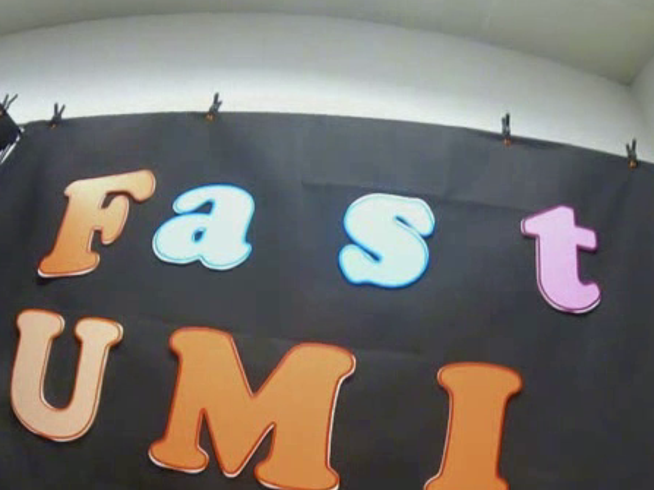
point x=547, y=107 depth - 1.87 meters
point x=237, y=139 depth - 1.21 meters
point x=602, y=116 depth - 1.87 meters
